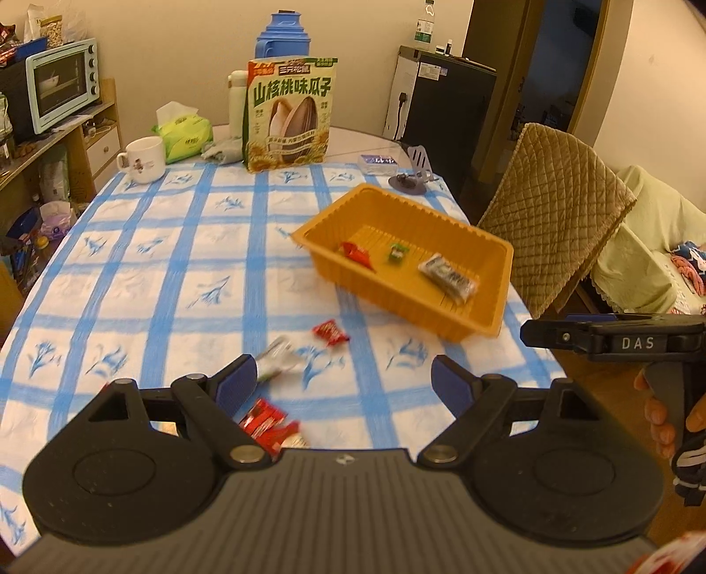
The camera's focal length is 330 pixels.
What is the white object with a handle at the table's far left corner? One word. Mug
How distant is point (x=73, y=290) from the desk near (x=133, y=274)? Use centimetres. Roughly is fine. about 11cm
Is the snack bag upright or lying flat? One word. Upright
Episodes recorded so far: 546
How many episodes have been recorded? 546 episodes
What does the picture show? A gripper is held over a table with a blue and white checked cloth, on which there are small wrapped items, an orange-yellow bin, a mug and a snack bag.
